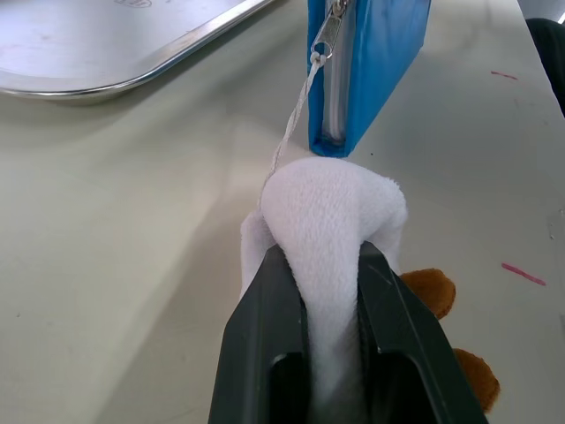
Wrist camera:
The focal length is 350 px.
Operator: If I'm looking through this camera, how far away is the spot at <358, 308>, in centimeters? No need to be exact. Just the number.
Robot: 6
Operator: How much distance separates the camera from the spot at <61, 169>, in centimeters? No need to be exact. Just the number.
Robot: 12
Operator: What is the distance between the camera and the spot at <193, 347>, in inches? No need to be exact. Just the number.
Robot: 4
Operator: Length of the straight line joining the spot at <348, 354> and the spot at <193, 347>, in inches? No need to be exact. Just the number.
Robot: 2
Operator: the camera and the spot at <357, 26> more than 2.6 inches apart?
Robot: Yep.
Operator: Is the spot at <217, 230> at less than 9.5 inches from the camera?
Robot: Yep.
